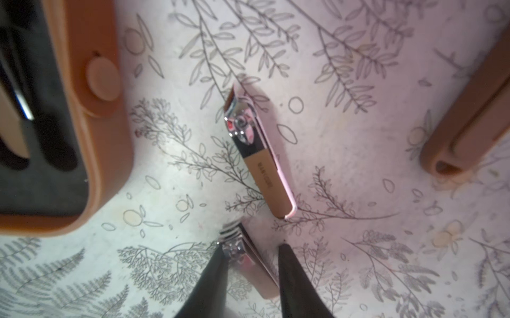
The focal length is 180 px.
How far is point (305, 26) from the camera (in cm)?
6.3
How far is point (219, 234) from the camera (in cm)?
9.3
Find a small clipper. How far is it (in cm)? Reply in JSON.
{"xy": [245, 128], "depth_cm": 6.2}
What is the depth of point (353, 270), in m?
0.105
